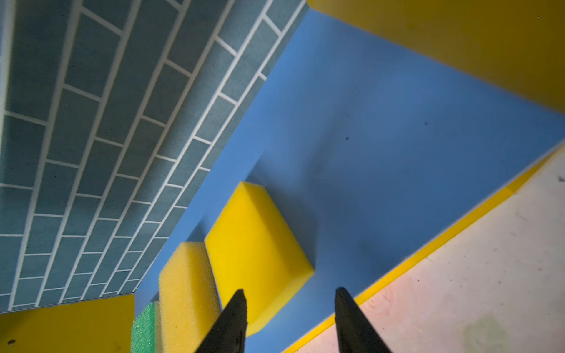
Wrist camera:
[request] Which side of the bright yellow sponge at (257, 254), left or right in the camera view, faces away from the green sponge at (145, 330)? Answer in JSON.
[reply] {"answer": "right"}
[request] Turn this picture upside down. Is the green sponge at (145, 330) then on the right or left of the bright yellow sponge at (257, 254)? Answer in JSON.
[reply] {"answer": "right"}
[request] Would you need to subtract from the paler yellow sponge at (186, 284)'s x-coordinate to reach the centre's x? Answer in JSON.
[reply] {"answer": "no"}
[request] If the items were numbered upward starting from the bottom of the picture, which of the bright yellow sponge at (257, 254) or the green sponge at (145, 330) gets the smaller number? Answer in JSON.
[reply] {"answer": "the green sponge"}
